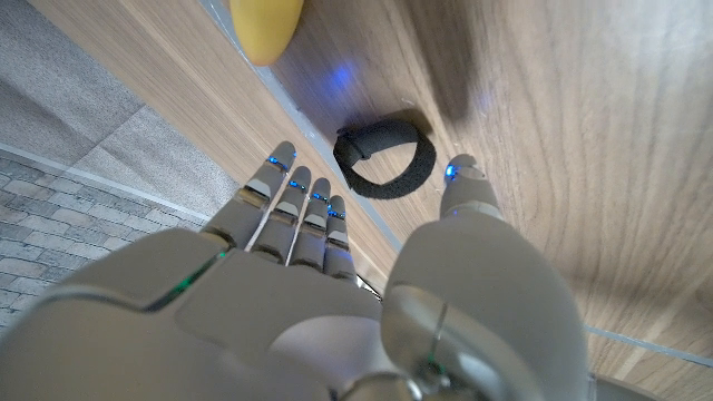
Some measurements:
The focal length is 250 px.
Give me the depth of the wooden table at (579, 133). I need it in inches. 4.9 inches
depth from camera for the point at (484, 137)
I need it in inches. 6.0 inches
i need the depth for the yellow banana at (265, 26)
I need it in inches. 4.9 inches
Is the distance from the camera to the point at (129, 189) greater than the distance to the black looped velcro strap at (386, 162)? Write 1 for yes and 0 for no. 1
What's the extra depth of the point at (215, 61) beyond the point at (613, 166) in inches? 3.0 inches
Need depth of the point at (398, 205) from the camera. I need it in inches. 10.2 inches
